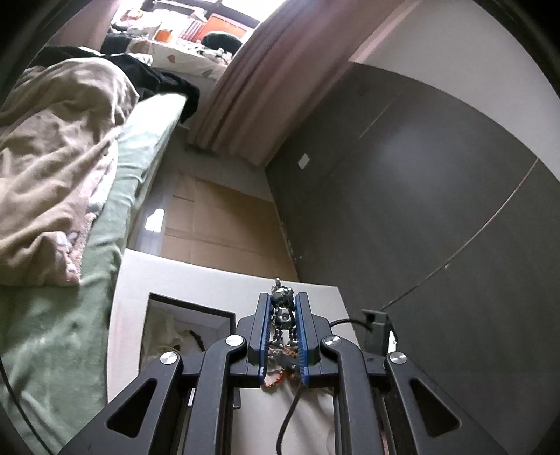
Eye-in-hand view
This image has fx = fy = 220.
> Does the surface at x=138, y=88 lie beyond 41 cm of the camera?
yes
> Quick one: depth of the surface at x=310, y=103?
129.9 cm
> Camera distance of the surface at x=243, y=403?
21.9 cm
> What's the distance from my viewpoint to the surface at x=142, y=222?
79.7 cm
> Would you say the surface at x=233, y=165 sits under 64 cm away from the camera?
no
